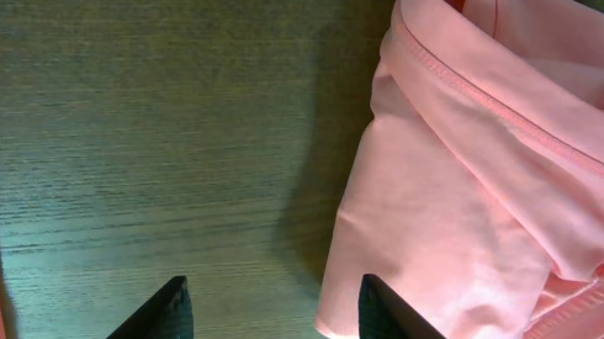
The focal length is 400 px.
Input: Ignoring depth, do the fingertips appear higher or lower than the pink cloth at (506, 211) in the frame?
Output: Lower.
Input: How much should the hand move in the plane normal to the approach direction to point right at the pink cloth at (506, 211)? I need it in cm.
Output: Right 10.0cm / down 2.7cm.
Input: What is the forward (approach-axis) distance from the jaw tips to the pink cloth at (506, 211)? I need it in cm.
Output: About 7.6cm.
